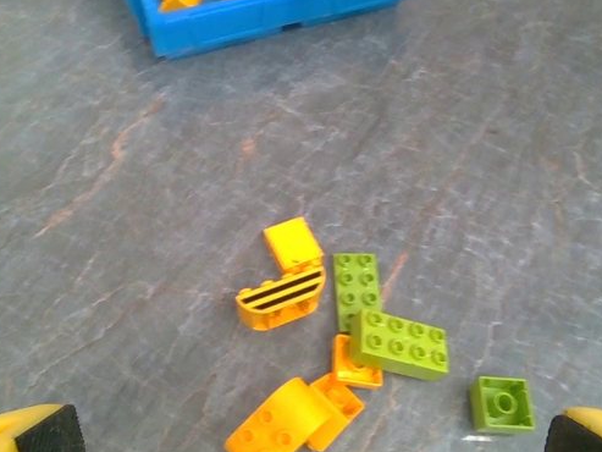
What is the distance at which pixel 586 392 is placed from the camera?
1.080ft

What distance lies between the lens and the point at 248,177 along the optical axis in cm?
41.5

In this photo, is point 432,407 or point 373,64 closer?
point 432,407

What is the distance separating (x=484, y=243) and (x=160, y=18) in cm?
34.1

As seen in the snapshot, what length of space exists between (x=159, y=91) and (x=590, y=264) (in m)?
0.415

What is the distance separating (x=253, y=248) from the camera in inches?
14.82

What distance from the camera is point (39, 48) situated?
0.488 meters

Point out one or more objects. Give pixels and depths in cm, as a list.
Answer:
- grey table [533, 139]: 46.6 cm
- loose legos [346, 346]: 32.1 cm

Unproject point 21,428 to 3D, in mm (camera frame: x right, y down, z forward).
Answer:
(-46, 33, 77)

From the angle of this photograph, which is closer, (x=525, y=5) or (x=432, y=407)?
(x=432, y=407)

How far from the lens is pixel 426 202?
41.4cm

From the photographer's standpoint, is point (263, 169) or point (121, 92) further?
point (121, 92)

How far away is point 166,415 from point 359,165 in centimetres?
25.9

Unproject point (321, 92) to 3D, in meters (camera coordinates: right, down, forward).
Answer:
(0.021, -0.132, 0.481)

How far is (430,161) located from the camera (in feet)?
1.444

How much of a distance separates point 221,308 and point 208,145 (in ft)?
0.520

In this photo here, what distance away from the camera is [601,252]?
397mm

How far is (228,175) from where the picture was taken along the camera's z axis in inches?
16.34
